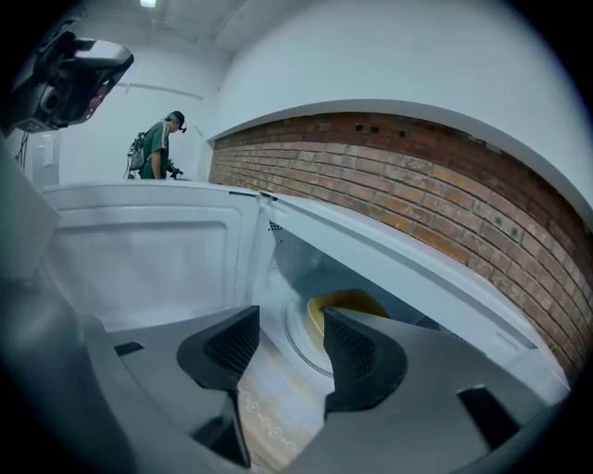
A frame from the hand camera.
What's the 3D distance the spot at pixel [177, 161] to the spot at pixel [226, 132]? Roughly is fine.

About 106 centimetres

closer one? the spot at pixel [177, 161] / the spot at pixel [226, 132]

The spot at pixel [226, 132]

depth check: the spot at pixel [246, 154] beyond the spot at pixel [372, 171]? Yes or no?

Yes

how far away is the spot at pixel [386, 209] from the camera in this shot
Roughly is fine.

About 49 centimetres

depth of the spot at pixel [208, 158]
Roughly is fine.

About 185 centimetres

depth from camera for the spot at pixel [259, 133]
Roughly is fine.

About 100 centimetres

